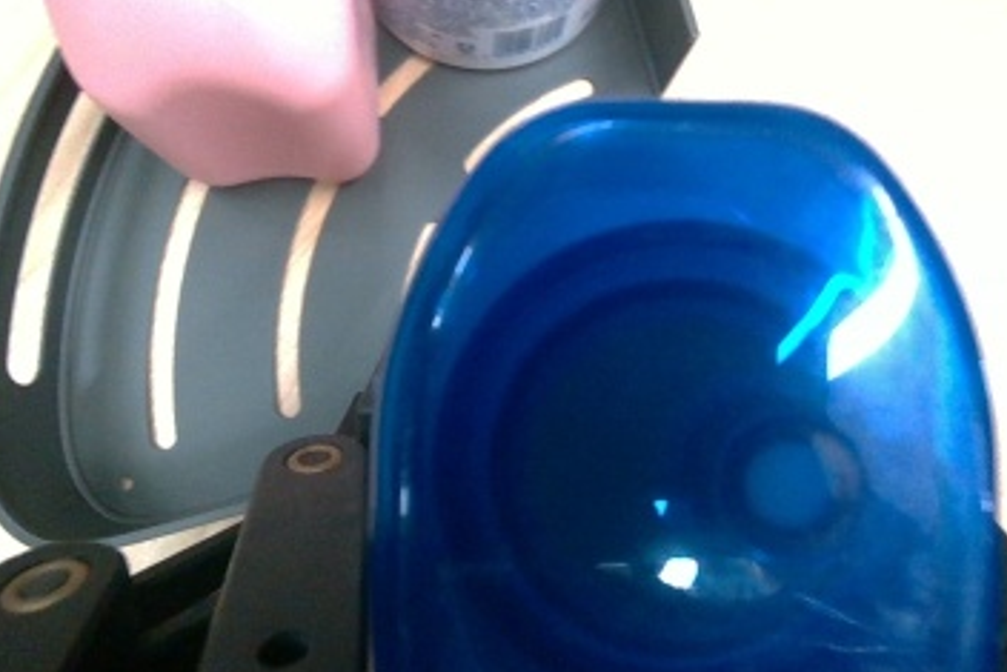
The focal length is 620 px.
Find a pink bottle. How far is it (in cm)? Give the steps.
Location: (233, 75)
Edge pixels: (84, 90), (376, 90)
Apparent span = 376 − 84 = 292 px
Actual span ≈ 6.8 cm
Distance from the camera = focal length × actual span / apparent span = 620 × 6.8 / 292 = 14.4 cm
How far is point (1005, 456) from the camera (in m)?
0.223
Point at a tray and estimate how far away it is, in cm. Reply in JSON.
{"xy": [218, 313], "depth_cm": 20.5}
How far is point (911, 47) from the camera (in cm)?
23.7
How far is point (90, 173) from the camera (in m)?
0.199
